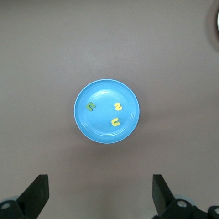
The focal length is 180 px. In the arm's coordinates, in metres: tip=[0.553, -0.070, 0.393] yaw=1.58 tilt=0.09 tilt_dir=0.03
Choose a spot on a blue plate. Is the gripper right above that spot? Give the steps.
Blue plate: at (101, 132)
Where the gripper would land: (108, 108)
Offset right in the picture ≈ -0.023 m
Offset up in the picture ≈ -0.073 m
Picture right, in the arm's axes = (cos(yaw), sin(yaw)) = (cos(1.58), sin(1.58)) = (-0.009, 1.000)
Picture up, in the arm's axes = (-sin(yaw), cos(yaw)) = (-1.000, -0.009)
Move = offset right × picture right + offset up × picture up = -0.023 × (-0.009, 1.000) + (-0.073) × (-1.000, -0.009) = (0.073, -0.022) m
New position = tip + move = (0.553, -0.070) + (0.073, -0.022) = (0.626, -0.092) m
Distance to move = √(0.073² + (-0.022)²) = 0.076 m
Lined up (within 0.02 m)? 0.076 ≥ 0.02, so no
